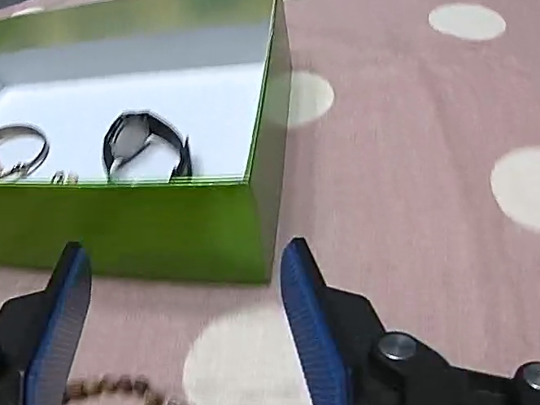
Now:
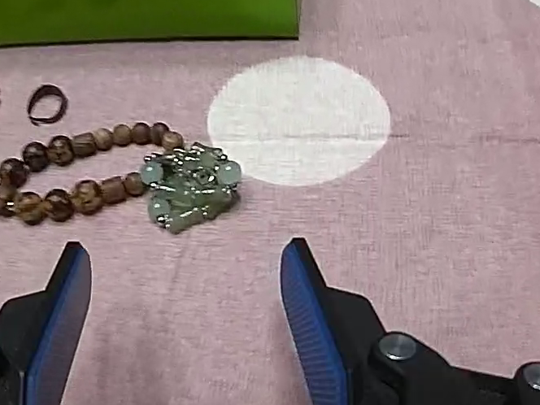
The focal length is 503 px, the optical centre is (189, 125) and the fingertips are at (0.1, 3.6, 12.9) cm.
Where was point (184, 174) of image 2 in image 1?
out of view
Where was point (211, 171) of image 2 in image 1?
out of view
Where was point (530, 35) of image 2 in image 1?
[499, 259]
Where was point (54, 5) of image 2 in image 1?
[43, 233]
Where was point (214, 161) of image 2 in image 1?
out of view
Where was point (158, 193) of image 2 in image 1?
out of view
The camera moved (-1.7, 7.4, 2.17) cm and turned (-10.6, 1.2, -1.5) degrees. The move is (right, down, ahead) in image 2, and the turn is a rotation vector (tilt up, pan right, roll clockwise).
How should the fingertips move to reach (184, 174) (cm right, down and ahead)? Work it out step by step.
In image 1: out of view, so can't triangulate
Estimated depth ≈ 17.3 cm
Right of the camera = (x - centre x) × depth / focal length = (184 - 189) × 17.3 / 503 = -0.2 cm
Down from the camera = (y - centre y) × depth / focal length = (174 - 125) × 17.3 / 503 = 1.7 cm
From the fingertips = (right, down, depth) - fingertips = (-0.2, 1.7, 17.3) - (0.1, 3.6, 12.9) = (-0.3, -1.9, 4.4) cm
If I closed now, would that point be between the fingertips? no
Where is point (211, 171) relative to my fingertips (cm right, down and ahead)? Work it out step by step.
In image 1: out of view, so can't triangulate
Estimated depth ≈ 17.0 cm
Right of the camera = (x - centre x) × depth / focal length = (211 - 189) × 17.0 / 503 = 0.7 cm
Down from the camera = (y - centre y) × depth / focal length = (171 - 125) × 17.0 / 503 = 1.6 cm
From the fingertips = (right, down, depth) - fingertips = (0.7, 1.6, 17.0) - (0.1, 3.6, 12.9) = (0.6, -2.0, 4.1) cm
If I closed now, would that point be between the fingertips? no
